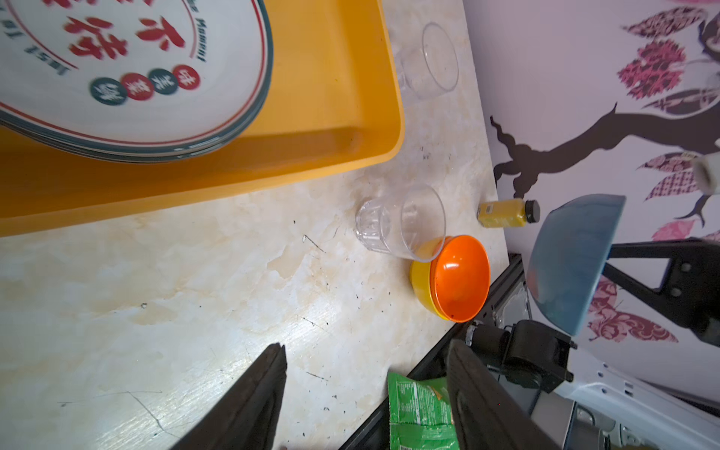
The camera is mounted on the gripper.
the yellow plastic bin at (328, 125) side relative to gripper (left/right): left
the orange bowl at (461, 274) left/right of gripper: right
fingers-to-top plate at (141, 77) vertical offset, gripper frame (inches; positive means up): +3.5
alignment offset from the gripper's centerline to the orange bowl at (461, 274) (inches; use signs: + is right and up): (+6.2, -6.5)
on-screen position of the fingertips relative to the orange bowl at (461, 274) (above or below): below
